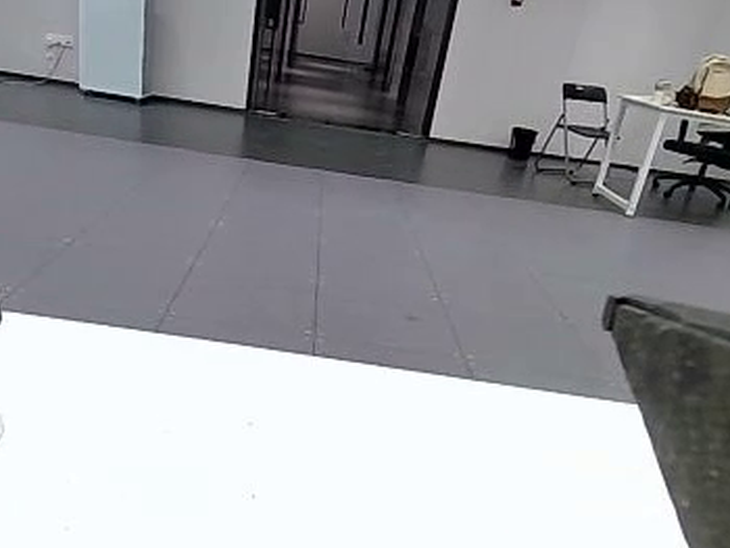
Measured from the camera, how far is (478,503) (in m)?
0.354

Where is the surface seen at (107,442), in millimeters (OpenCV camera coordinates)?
(-141, 92, 335)

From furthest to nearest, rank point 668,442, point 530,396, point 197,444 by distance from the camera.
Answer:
point 530,396, point 197,444, point 668,442

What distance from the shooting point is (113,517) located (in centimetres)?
29.3

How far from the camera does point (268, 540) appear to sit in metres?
0.299

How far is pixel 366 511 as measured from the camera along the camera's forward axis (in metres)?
0.330

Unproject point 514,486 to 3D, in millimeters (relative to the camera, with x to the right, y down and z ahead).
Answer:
(84, 122, 373)

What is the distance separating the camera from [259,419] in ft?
1.237

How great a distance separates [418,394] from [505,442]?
0.211 feet

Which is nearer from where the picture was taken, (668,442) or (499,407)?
(668,442)

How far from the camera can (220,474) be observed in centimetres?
33.2

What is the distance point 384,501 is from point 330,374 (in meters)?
0.115

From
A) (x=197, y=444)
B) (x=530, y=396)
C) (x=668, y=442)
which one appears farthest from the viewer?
(x=530, y=396)

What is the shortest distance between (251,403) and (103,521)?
119mm

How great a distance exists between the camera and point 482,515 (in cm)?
34.7

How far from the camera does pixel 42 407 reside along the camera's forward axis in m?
0.350

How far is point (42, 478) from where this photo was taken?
0.998ft

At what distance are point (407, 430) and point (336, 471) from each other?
0.211 feet

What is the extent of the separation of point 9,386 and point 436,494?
0.840 feet

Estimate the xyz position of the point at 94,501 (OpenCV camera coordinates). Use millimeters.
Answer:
(-132, 111, 299)

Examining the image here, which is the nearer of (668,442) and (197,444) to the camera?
(668,442)

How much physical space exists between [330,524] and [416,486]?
60mm
